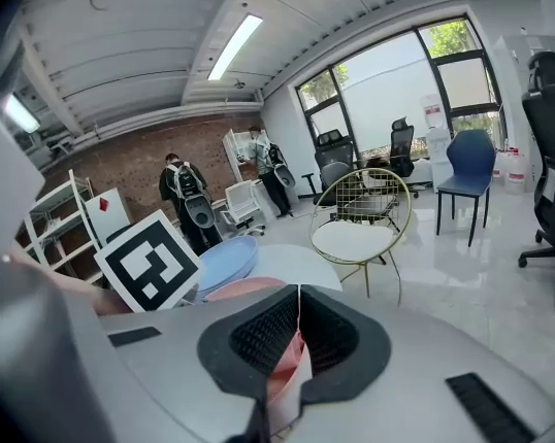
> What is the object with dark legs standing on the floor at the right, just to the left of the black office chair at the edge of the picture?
It is a blue chair.
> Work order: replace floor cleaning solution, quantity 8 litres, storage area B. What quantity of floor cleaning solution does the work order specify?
The work order specifies 8 litres of floor cleaning solution.
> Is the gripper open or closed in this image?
The gripper appears closed, with its two black fingers meeting at the centre.
> Camera-to-pixel (181, 230) range? Roughly is fine.
I'd say 2.2 m.
> Work out which of pixel (387, 136) and the cream seat located at (355, 239) is closer to the camera.
Going with the cream seat located at (355, 239).
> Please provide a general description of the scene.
The image shows a bright indoor workspace with a brick wall, large windows and a glossy pale floor. Various chairs stand around the room, and two people wearing equipment on their backs are standing in the background. A gripper with black fingers occupies the foreground, near a black-and-white square marker.
